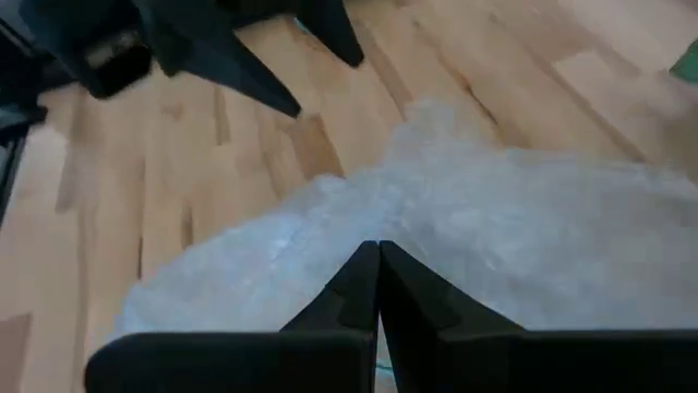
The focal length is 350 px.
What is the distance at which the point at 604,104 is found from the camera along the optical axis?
1.013 ft

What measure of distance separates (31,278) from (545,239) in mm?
410

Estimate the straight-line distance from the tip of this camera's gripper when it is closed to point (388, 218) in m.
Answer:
0.165

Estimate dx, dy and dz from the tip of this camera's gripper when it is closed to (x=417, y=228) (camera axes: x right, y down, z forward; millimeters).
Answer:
(40, 4, 153)

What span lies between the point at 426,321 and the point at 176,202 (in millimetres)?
308

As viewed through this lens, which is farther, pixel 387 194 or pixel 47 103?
pixel 47 103

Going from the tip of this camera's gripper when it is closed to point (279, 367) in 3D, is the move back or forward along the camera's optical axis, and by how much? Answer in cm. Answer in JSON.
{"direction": "back", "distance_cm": 7.5}

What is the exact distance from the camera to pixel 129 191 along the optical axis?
335mm

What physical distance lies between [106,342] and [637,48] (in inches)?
20.67

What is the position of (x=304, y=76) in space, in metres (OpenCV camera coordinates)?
(-0.048, -0.133, 0.389)

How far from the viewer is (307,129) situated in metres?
0.344

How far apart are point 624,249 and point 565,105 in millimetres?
144

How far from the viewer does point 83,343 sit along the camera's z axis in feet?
0.844

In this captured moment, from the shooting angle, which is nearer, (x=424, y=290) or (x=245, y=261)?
(x=424, y=290)

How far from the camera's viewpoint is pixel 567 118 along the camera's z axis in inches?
12.06

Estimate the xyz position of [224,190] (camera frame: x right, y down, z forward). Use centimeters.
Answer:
(-11.2, -0.7, 31.8)

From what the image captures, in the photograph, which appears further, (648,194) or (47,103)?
(47,103)

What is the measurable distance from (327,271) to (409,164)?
0.114 m

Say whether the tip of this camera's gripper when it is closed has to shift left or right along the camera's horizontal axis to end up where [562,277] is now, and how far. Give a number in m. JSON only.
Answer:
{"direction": "right", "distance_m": 0.128}

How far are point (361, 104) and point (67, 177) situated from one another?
1.016ft

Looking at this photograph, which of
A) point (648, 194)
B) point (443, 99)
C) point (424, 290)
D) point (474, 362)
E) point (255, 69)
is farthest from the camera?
point (443, 99)

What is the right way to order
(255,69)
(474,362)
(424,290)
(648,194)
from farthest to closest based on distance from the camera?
(648,194), (255,69), (424,290), (474,362)

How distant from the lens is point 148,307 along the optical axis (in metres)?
0.263

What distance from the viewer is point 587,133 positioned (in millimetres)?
294

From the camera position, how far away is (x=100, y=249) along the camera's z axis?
0.302 meters

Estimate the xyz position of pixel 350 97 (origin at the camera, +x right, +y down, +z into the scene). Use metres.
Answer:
(0.002, -0.102, 0.360)

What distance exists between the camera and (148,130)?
37.8 centimetres
